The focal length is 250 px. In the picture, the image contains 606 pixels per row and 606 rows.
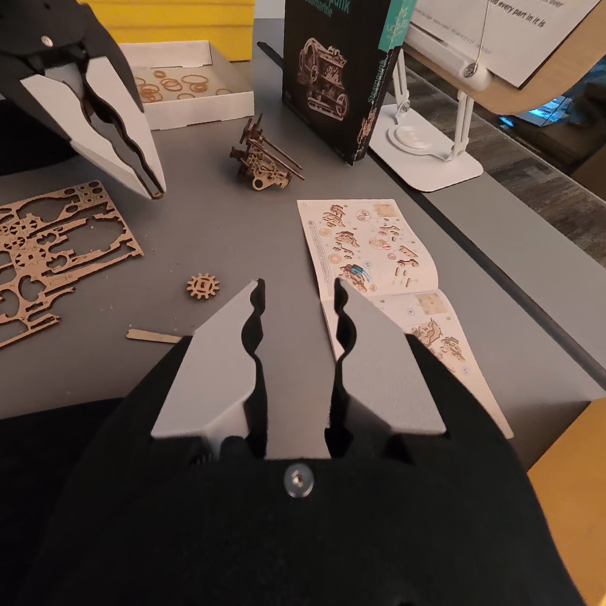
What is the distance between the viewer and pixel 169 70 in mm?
446

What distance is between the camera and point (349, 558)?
0.134ft

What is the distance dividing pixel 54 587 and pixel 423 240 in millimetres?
371

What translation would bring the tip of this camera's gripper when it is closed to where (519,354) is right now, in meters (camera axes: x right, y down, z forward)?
(0.229, 0.068, 0.113)

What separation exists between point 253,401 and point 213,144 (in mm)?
407

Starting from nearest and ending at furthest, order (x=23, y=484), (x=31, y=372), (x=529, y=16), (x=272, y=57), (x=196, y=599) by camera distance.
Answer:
(x=196, y=599), (x=23, y=484), (x=31, y=372), (x=529, y=16), (x=272, y=57)

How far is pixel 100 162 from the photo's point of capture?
21.5cm

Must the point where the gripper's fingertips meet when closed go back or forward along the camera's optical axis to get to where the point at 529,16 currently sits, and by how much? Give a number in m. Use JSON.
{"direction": "forward", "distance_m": 0.075}

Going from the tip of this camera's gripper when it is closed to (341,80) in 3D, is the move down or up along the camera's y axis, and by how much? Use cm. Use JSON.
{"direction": "up", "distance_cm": 27.3}

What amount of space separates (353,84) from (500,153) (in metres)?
2.384

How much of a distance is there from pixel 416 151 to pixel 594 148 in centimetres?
261.1

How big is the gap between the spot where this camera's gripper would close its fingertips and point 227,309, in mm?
57

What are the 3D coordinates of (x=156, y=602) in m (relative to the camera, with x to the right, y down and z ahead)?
(-0.021, 0.044, 0.037)

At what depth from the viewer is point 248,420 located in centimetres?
7.2

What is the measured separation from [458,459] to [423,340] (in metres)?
0.215

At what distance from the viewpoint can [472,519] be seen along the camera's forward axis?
1.77 inches

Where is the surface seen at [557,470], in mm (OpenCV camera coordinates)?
(186, 122, 186)

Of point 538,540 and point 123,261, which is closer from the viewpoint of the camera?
point 538,540

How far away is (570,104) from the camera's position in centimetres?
216.0

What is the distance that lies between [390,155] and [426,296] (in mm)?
264

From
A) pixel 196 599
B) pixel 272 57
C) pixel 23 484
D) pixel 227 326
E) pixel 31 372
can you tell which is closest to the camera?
pixel 196 599

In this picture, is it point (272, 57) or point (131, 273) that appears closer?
point (131, 273)

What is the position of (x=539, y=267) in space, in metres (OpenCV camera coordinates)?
(0.312, -0.046, 0.335)

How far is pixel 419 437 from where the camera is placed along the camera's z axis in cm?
6.2

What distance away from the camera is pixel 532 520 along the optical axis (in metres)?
0.048

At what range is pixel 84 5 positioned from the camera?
0.194m
